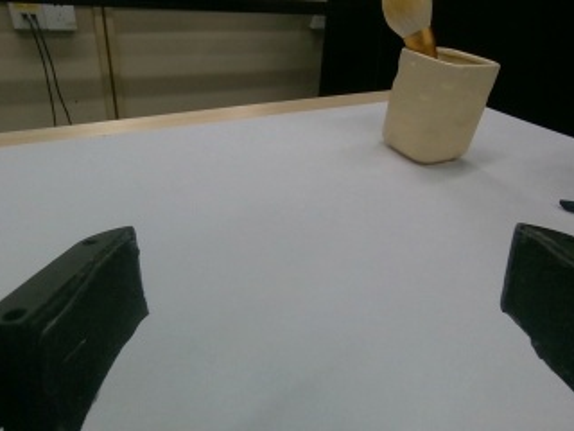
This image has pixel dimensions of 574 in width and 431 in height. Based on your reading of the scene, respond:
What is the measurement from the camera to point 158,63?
144.1 cm

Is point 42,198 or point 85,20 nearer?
point 42,198

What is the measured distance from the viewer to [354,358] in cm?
20.9

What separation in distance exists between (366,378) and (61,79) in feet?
4.726

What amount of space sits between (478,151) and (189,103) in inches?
52.07

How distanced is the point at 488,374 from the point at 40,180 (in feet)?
1.161

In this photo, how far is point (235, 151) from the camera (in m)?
0.408

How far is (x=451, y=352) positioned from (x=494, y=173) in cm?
28.5

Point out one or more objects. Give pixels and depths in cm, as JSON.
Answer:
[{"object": "cup", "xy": [438, 105], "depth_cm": 39.2}]

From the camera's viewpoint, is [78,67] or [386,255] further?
[78,67]

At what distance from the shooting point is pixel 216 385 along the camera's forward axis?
0.614 feet

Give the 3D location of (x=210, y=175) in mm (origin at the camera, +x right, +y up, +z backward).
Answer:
(-71, 37, -360)

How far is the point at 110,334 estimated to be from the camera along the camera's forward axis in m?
0.079

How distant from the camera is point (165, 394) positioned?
0.591 ft

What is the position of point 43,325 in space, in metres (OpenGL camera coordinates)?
(-0.038, -0.017, -0.060)

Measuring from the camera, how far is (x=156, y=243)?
27.0 centimetres

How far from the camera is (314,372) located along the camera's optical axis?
199 mm

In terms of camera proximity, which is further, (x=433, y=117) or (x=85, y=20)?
(x=85, y=20)
